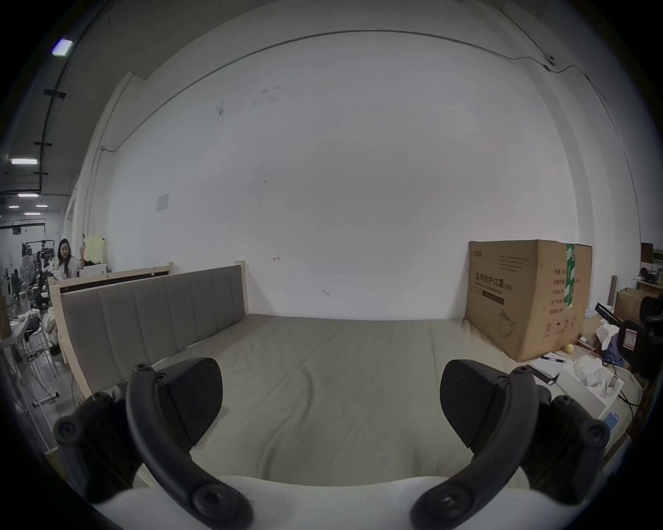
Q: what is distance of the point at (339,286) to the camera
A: 47.8 in.
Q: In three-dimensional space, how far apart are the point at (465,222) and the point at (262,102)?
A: 71.3 in.
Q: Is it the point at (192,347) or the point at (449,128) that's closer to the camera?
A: The point at (192,347).
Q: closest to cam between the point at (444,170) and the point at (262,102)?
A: The point at (444,170).
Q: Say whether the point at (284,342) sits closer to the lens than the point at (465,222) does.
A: Yep.
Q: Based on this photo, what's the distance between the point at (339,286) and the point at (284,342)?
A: 19.3 in.
